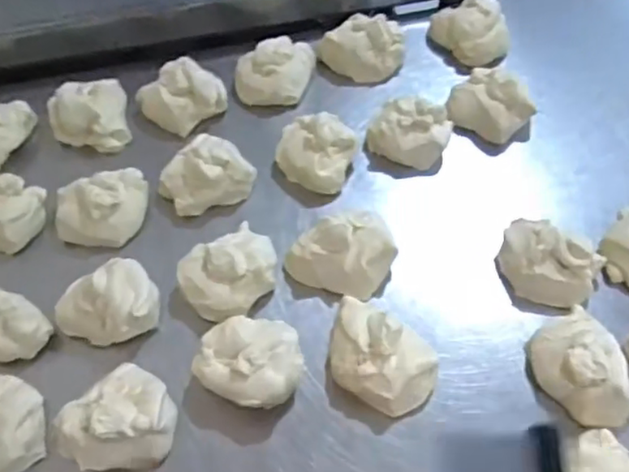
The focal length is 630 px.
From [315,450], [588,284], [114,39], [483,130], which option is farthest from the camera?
[114,39]

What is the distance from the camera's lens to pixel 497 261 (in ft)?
2.386

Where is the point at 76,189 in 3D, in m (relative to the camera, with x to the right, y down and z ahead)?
(-0.276, -0.054, 0.731)

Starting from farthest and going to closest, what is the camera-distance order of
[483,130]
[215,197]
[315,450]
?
[483,130] > [215,197] > [315,450]

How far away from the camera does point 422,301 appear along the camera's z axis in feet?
2.366

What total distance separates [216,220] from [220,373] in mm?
227

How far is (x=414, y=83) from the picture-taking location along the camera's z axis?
36.06 inches

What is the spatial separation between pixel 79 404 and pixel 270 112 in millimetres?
464

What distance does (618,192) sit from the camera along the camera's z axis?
78.1cm

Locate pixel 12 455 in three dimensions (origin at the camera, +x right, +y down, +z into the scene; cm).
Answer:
(-28.4, 20.6, 58.0)

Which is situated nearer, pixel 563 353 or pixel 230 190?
pixel 563 353

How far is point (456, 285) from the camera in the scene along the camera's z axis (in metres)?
0.731

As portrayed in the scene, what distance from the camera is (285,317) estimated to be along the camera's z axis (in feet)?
2.276

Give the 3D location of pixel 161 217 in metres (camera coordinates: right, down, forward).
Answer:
(-0.189, -0.023, 0.781)

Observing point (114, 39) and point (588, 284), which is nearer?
point (588, 284)

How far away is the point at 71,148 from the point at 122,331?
0.331 m

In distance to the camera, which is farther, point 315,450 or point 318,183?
point 318,183

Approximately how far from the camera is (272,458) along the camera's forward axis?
0.603m

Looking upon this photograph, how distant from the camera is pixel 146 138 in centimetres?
87.1

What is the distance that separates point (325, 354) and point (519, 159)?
36.9cm

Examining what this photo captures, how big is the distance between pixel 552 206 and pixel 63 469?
0.626 m

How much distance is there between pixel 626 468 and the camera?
56.6 centimetres

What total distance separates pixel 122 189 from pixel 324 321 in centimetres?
28.8
